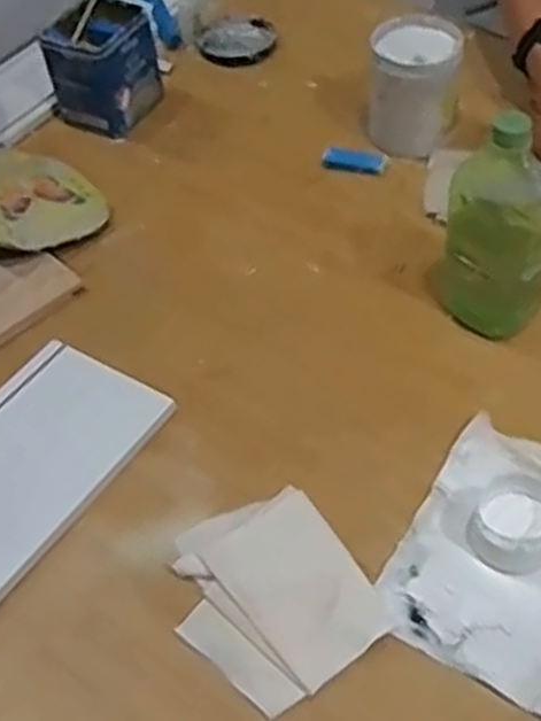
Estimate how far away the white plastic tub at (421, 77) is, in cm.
101.5
